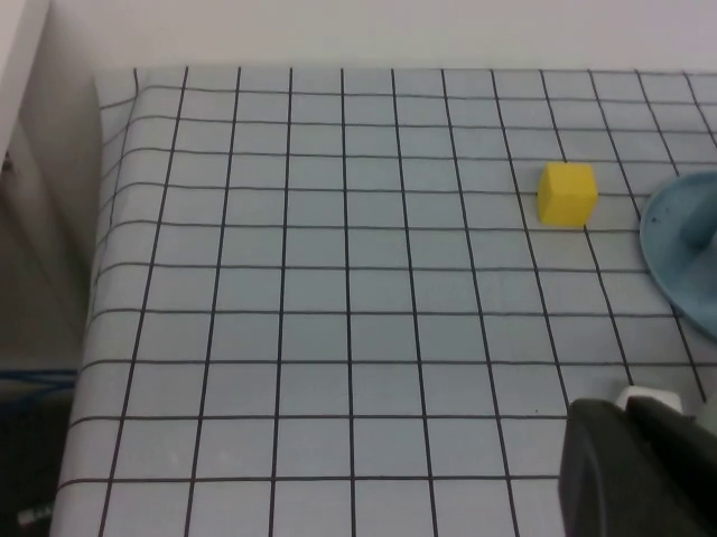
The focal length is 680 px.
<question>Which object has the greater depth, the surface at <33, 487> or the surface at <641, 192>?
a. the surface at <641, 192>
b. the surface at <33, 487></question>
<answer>b</answer>
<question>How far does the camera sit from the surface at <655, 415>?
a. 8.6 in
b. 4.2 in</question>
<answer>b</answer>
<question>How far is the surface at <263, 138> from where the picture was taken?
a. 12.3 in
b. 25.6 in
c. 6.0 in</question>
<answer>b</answer>
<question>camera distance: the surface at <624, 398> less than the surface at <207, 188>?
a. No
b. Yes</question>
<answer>b</answer>
